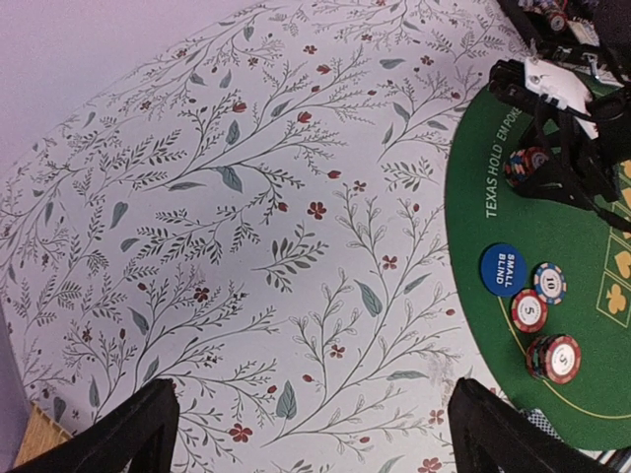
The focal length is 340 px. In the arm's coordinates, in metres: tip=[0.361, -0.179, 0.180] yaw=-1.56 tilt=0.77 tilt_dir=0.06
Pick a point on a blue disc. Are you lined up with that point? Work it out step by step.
Blue disc: at (503, 265)
Going straight down, the gripper lands at: (324, 365)
Offset right in the picture ~ 0.161 m
Offset up in the picture ~ 0.077 m
Picture right, in the arm's axes = (cos(yaw), sin(yaw)) = (cos(-1.56), sin(-1.56)) = (0.011, -1.000)
Picture up, in the arm's axes = (-sin(yaw), cos(yaw)) = (1.000, 0.011)
Move = offset right * picture right + offset up * picture up = 0.161 * (0.011, -1.000) + 0.077 * (1.000, 0.011) = (0.079, -0.160) m
Goal = tip + move = (0.361, -0.179) + (0.079, -0.160) = (0.440, -0.339) m
Distance to move = sqrt(0.079**2 + (-0.160)**2) = 0.178 m
Lined up (within 0.02 m)? 0.178 >= 0.02, so no
